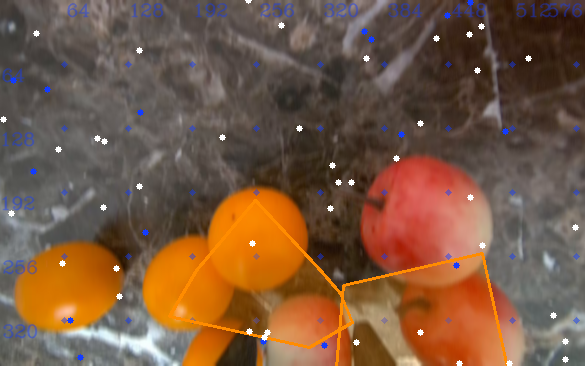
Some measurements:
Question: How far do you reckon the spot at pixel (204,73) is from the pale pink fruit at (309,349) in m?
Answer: 0.096

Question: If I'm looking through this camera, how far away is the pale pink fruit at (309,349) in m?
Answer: 0.078

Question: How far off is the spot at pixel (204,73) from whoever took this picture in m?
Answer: 0.093

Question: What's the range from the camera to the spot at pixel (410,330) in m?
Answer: 0.080

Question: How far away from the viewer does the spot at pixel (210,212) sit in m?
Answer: 0.106

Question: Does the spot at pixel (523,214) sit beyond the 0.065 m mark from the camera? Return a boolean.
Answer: true

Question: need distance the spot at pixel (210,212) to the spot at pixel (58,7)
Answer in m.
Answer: 0.086

